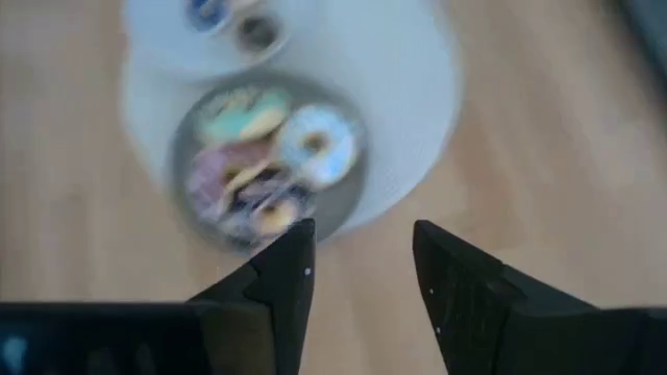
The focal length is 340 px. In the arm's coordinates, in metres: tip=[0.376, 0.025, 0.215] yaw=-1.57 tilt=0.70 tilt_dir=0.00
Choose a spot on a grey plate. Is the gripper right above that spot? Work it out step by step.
Grey plate: at (337, 199)
Spot straight below the gripper: (343, 284)
Error right in the picture: about -0.006 m
Error up in the picture: about 0.080 m
Picture right, in the arm's axes = (cos(yaw), sin(yaw)) = (cos(-1.57), sin(-1.57)) = (0.001, -1.000)
Picture up, in the arm's axes = (-sin(yaw), cos(yaw)) = (1.000, 0.001)
Move = error right * picture right + error up * picture up = -0.006 * (0.001, -1.000) + 0.080 * (1.000, 0.001) = (0.080, 0.006) m
Goal = tip + move = (0.376, 0.025) + (0.080, 0.006) = (0.456, 0.031) m
Distance to move = sqrt(0.080^2 + 0.006^2) = 0.080 m
Lined up (within 0.02 m)? 0.080 >= 0.02, so no
